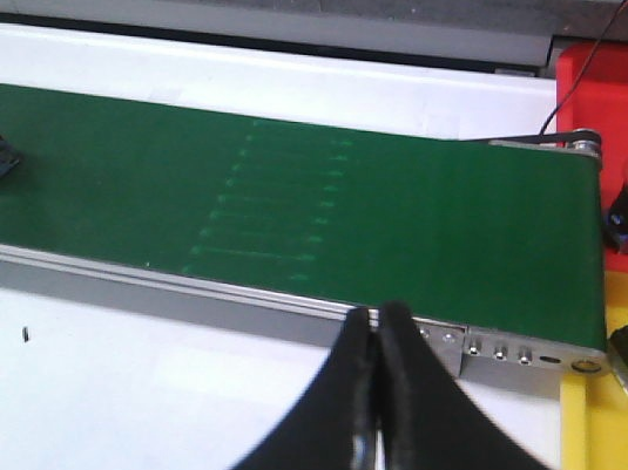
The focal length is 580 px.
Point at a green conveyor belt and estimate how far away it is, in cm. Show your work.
Pixel: (478, 235)
Edges: (25, 158), (600, 254)
Size in the image = sqrt((600 - 25)^2 + (254 - 158)^2) = 583 px
True size ≈ 41.1 cm
Depth = focal length * true size / size in the image = 580 * 41.1 / 583 = 40.9 cm
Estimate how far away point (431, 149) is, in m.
0.422
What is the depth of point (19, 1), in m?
0.651
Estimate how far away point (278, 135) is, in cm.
43.7
